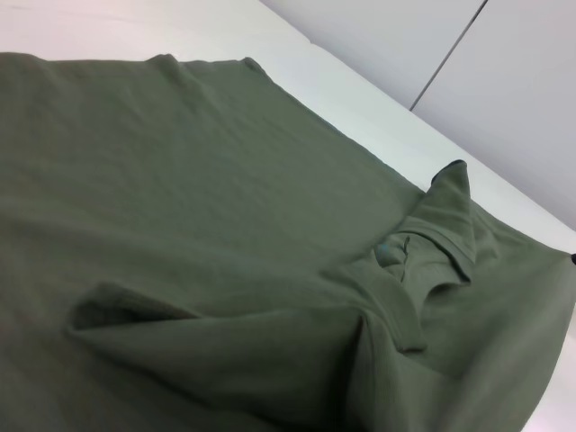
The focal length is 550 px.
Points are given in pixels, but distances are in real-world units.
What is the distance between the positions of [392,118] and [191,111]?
1.409 ft

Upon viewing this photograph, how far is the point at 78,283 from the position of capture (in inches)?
10.28

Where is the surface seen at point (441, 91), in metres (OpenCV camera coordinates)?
(0.268, -0.217, 0.931)

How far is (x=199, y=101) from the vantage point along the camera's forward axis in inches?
19.92

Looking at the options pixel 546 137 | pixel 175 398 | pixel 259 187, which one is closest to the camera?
pixel 175 398

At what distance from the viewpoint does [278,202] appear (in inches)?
16.67

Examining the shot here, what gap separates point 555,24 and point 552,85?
9.0cm

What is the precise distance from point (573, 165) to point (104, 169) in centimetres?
77.3

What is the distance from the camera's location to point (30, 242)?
26.8cm

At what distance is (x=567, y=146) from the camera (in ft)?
2.837

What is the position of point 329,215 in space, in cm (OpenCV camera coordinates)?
(3.9, -0.4, 44.7)

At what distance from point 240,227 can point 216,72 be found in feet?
0.905

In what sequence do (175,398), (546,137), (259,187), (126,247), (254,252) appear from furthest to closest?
(546,137)
(259,187)
(254,252)
(126,247)
(175,398)

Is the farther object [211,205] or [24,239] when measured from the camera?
[211,205]

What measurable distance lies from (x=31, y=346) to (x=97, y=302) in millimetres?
37

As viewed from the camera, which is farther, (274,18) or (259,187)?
(274,18)

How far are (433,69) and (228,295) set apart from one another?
0.747 meters

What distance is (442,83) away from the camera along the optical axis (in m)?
0.927

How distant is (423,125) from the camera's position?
2.900 ft

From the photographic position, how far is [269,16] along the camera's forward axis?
95.7 centimetres

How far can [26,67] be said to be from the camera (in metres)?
0.385

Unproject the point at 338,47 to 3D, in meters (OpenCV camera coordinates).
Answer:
(0.102, -0.313, 0.996)
